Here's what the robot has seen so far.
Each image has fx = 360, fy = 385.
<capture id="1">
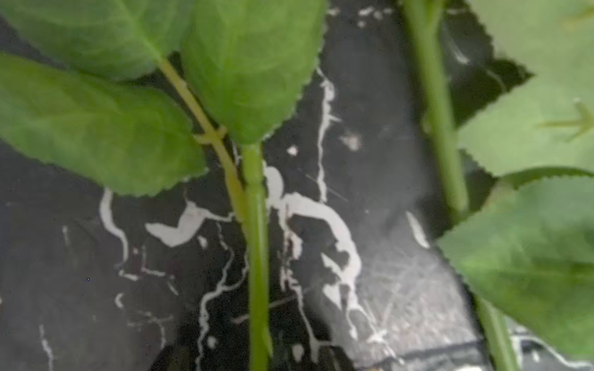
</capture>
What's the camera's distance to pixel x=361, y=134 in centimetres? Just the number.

8.5

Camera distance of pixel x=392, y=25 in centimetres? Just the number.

8.1

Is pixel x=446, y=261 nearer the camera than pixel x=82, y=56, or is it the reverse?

pixel x=82, y=56

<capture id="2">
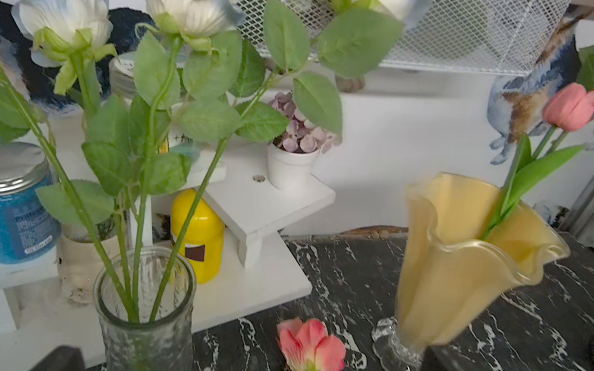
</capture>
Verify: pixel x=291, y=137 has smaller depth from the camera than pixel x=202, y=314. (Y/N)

Y

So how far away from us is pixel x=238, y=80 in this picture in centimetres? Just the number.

29.0

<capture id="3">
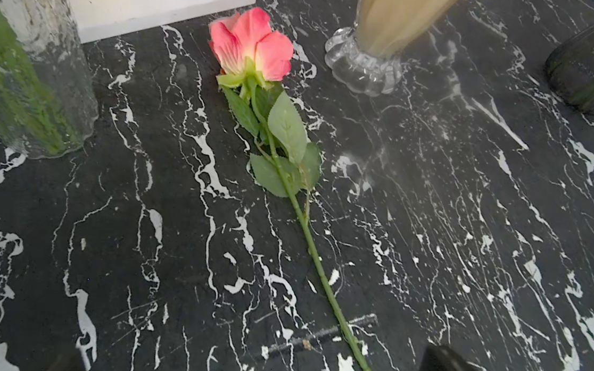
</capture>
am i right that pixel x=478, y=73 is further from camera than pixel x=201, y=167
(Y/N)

Y

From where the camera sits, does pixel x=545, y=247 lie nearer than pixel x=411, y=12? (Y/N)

N

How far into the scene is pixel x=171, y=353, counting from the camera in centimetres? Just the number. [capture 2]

28.4

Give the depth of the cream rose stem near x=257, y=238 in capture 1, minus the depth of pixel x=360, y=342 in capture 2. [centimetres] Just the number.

-42.7

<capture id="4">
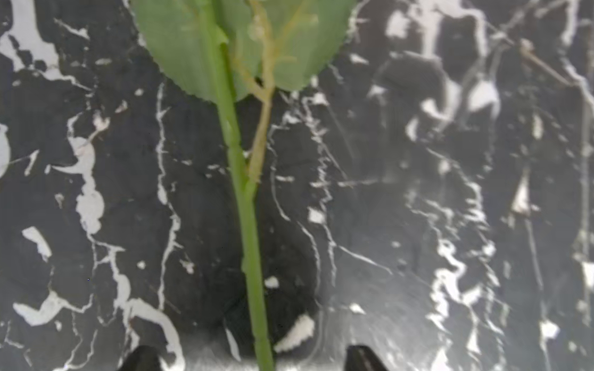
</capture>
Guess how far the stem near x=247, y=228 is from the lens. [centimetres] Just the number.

11.1

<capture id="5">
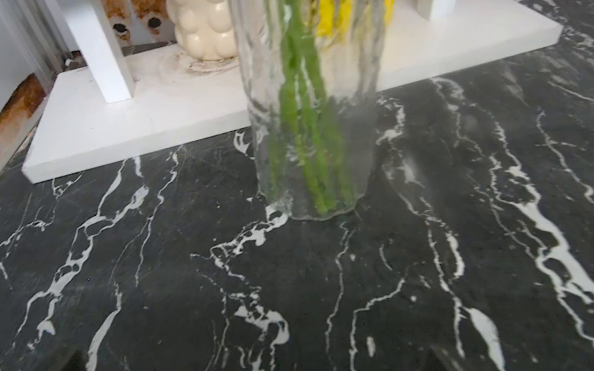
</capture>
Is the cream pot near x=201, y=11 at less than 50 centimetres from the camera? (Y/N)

Y

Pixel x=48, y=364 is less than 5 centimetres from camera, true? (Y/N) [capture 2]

N

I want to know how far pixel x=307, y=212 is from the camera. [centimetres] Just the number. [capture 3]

31.0

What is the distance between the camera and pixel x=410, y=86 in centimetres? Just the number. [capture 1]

8.4

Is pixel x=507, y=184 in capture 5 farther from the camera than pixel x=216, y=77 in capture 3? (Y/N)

N

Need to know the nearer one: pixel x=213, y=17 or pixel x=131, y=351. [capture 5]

pixel x=131, y=351

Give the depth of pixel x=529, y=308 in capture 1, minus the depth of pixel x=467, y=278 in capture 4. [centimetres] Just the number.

-3.8

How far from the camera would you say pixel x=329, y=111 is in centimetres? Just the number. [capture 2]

27.3

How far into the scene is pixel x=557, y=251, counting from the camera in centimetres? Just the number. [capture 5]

20.9

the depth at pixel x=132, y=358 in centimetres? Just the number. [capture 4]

8.1

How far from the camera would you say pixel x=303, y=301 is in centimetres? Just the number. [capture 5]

19.8

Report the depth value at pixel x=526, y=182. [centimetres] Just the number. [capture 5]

24.0

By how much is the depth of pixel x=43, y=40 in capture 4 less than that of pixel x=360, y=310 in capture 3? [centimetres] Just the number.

20.0

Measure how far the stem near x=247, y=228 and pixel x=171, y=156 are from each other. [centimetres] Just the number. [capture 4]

3.1

